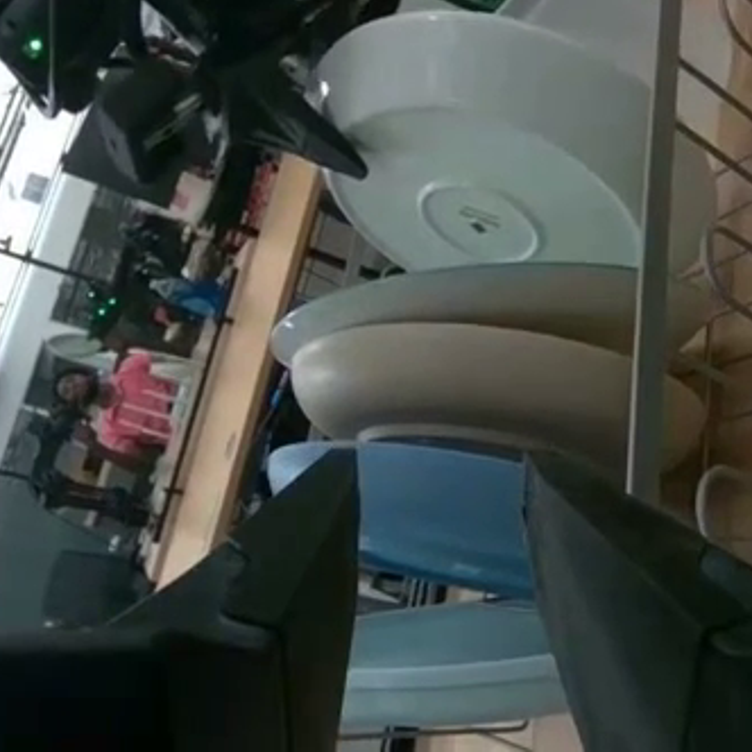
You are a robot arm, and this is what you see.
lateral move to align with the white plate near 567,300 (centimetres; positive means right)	6
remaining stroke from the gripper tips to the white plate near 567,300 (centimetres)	16
